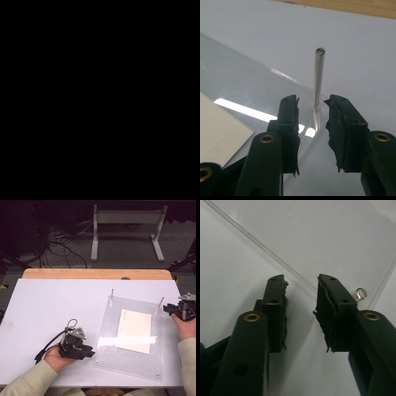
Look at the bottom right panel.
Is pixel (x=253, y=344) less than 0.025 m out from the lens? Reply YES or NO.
NO
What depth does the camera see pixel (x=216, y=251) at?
approximately 12.3 cm
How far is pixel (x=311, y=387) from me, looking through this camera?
approximately 11.8 cm
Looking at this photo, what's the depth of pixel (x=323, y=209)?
approximately 17.0 cm
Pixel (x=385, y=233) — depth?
approximately 19.0 cm
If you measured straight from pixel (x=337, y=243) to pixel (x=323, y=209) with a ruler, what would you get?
approximately 3.7 cm
